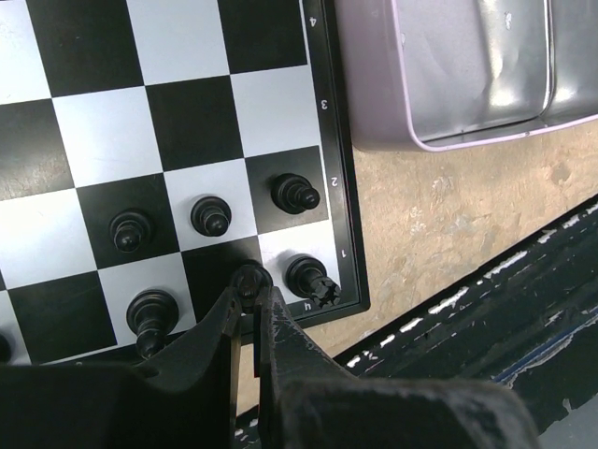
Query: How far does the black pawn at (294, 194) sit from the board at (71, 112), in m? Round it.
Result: 0.09 m
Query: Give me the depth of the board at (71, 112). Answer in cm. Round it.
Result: 14 cm
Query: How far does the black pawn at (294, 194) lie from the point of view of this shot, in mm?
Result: 156 mm
